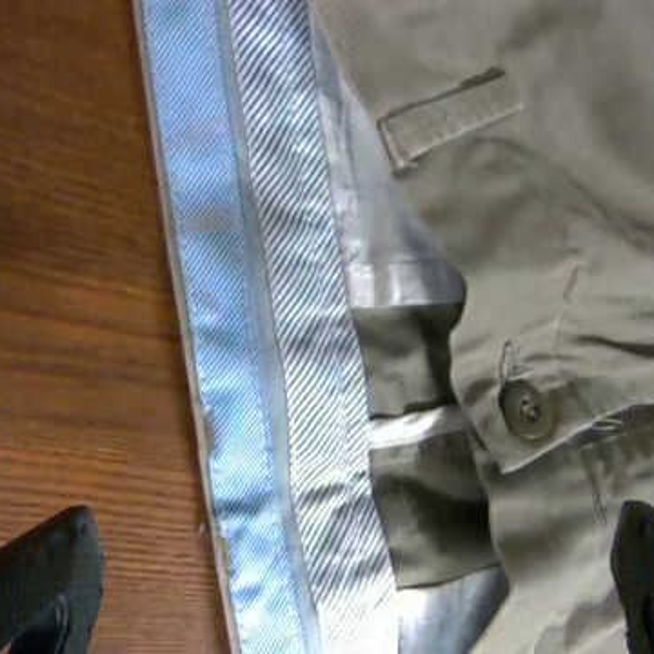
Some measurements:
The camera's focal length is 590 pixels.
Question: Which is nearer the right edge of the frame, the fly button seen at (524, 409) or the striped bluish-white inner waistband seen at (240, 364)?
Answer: The fly button.

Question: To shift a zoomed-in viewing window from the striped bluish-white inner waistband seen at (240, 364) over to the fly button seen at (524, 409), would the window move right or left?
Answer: Right.

